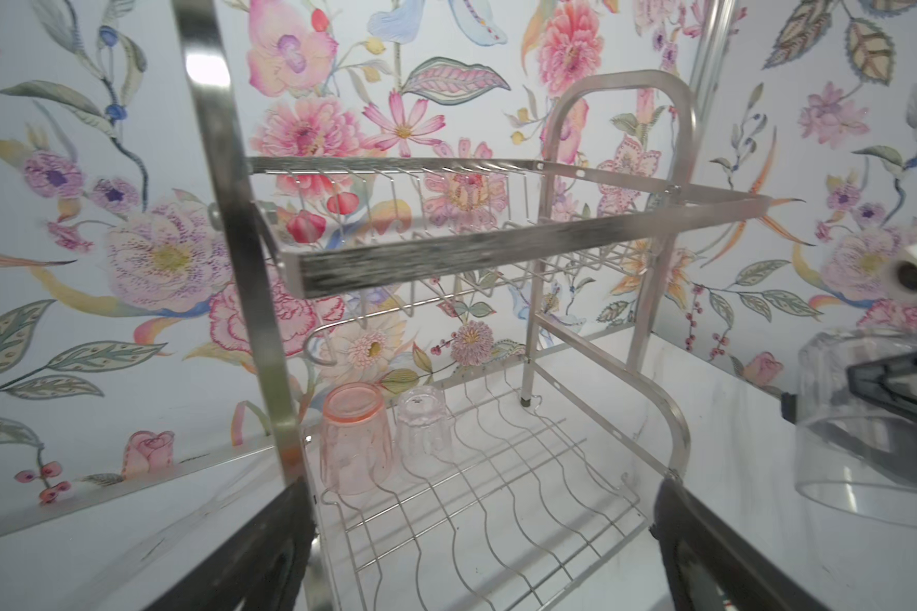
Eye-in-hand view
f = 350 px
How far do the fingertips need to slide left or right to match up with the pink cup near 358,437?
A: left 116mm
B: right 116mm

A

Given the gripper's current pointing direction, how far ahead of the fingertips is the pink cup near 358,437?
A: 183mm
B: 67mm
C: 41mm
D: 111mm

A

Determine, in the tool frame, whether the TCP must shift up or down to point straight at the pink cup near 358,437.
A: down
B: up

A

